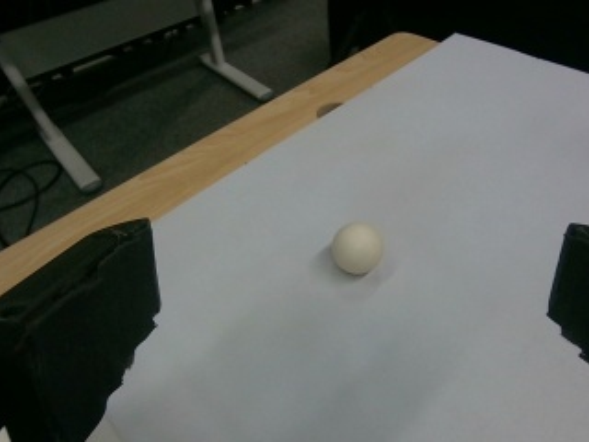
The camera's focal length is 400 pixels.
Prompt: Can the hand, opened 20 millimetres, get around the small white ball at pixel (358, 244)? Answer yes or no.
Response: No.

